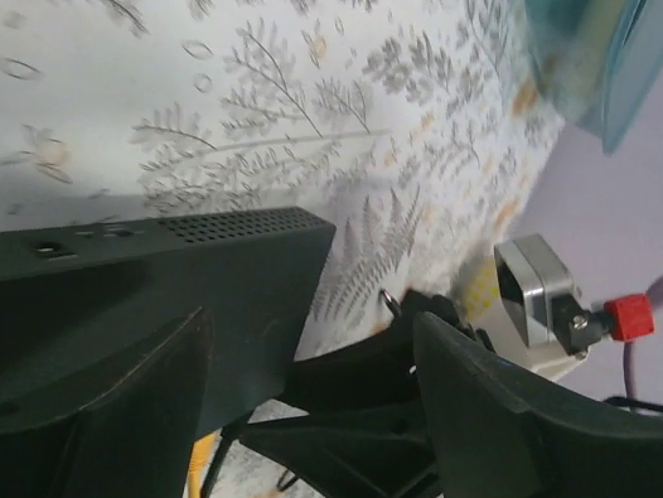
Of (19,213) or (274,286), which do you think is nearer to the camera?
(19,213)

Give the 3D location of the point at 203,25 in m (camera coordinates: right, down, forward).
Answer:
(-0.041, -0.071, 0.157)

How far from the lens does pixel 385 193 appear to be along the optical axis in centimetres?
31.9

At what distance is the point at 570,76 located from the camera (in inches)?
18.56

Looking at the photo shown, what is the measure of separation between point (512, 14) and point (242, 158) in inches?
10.49

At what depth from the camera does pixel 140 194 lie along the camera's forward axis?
165mm

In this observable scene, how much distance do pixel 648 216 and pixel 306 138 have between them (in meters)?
0.592

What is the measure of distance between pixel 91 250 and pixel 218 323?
6.3 cm

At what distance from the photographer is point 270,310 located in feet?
0.714

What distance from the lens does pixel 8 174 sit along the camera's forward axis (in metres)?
0.128

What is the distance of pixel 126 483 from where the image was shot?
0.080 metres

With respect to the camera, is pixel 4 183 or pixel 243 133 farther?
pixel 243 133

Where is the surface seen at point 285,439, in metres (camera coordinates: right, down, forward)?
(-0.023, 0.095, 0.243)

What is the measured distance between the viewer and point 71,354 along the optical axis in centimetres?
13.6

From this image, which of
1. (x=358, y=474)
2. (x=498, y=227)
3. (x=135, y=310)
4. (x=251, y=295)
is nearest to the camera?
(x=135, y=310)

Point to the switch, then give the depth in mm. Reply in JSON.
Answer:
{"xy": [112, 280], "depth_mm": 139}

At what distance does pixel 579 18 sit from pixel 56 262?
44.0 centimetres

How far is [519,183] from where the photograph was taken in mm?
613
